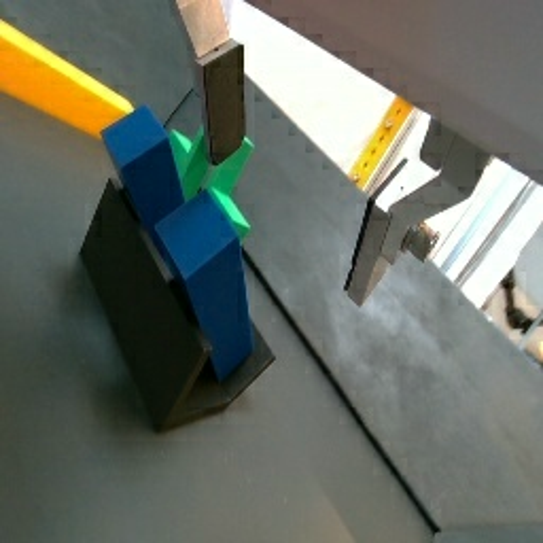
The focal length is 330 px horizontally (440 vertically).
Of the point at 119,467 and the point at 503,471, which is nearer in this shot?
the point at 119,467

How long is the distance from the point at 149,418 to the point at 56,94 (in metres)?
0.289

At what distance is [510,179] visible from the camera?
0.450 meters

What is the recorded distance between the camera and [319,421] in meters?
0.303

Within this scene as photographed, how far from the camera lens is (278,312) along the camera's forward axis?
40.5cm

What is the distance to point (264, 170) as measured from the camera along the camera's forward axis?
513 millimetres

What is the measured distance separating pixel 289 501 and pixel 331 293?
234mm

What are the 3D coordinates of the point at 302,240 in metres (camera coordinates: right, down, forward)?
(0.050, -0.034, 0.452)

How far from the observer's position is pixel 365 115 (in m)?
0.565

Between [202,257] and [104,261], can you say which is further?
[104,261]

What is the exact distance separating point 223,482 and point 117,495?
0.061 meters

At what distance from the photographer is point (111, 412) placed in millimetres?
169

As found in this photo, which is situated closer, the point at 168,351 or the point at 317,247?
the point at 168,351

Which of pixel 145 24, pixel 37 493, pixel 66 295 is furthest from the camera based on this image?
pixel 145 24

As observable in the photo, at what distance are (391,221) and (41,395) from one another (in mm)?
159

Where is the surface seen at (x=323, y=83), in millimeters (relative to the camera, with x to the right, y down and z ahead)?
(104, -255, 591)

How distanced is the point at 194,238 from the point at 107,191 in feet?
0.325

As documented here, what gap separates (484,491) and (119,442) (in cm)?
34.0

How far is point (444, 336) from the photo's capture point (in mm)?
392

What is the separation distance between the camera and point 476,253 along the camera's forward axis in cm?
46.4

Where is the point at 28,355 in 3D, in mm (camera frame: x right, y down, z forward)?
(-114, 30, 159)

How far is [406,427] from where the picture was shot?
344 millimetres

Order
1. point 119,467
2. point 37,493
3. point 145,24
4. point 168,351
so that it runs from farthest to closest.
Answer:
point 145,24 → point 168,351 → point 119,467 → point 37,493
